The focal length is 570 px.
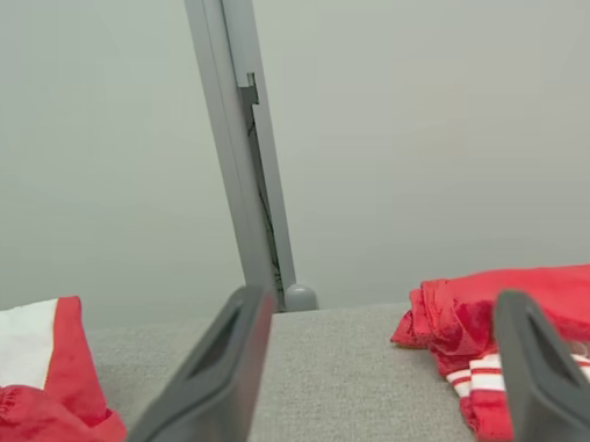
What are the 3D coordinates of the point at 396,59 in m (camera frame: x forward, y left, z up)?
(0.599, -0.106, 0.169)

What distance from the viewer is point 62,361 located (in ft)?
1.00

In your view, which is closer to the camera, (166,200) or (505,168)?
(505,168)

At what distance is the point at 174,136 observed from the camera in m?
0.66

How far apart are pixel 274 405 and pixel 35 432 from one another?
117mm

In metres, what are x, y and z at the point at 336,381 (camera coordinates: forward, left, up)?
(0.322, -0.023, -0.092)

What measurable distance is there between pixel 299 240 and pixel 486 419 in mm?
454

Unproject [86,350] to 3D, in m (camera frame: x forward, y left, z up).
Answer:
(0.319, 0.111, -0.070)

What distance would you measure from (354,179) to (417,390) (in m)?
0.38

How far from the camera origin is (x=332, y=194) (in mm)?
664

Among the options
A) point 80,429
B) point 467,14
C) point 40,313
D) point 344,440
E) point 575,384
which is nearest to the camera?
point 575,384

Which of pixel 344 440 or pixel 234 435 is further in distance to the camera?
pixel 344 440

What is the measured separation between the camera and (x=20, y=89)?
667 millimetres

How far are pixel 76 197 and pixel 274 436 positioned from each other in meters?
0.50

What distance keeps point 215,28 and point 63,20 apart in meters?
0.15

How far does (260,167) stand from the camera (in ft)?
2.23

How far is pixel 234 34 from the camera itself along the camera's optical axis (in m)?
0.62

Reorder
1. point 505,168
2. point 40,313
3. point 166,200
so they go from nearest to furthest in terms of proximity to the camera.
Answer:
point 40,313, point 505,168, point 166,200

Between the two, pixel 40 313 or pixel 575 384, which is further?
pixel 40 313

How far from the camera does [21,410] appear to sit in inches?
9.31

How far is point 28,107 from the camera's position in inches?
26.45

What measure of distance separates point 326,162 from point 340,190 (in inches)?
1.42

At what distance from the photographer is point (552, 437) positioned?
0.07 metres
